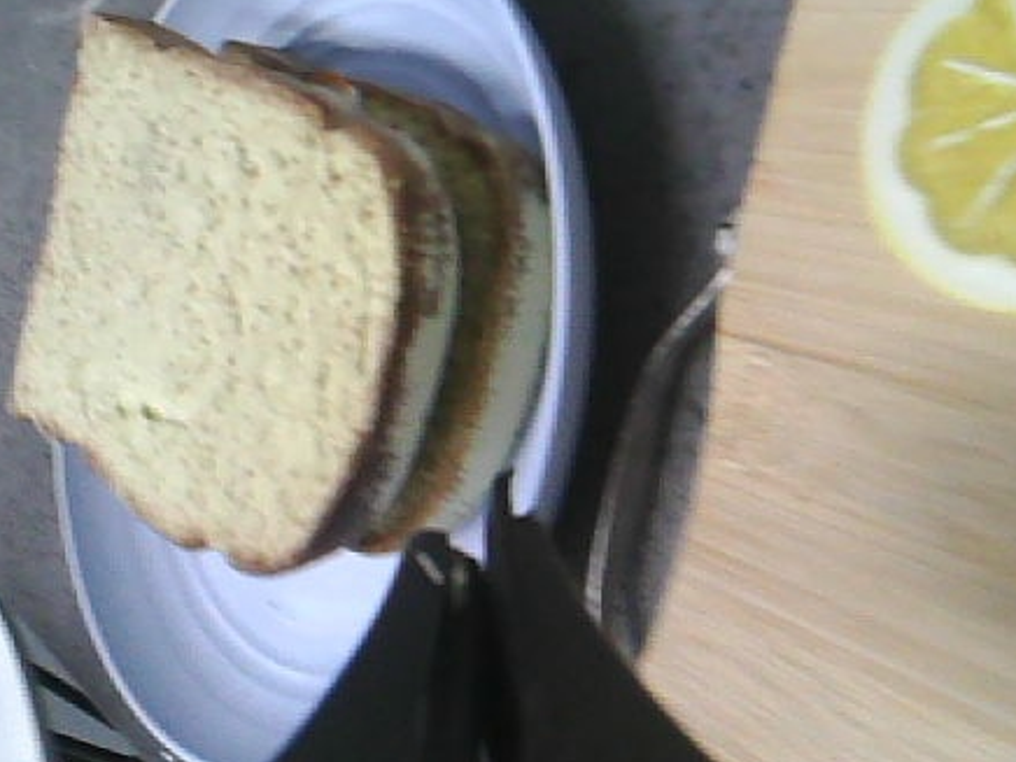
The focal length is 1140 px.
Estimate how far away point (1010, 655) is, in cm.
16.7
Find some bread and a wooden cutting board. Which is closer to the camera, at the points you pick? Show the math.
Bread: at (238, 322), depth ≈ 25.5 cm
Wooden cutting board: at (933, 632), depth ≈ 17.5 cm
Compare the depths: 17.5 < 25.5
Closer to the camera: wooden cutting board
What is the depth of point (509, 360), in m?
0.244
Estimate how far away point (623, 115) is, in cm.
25.1
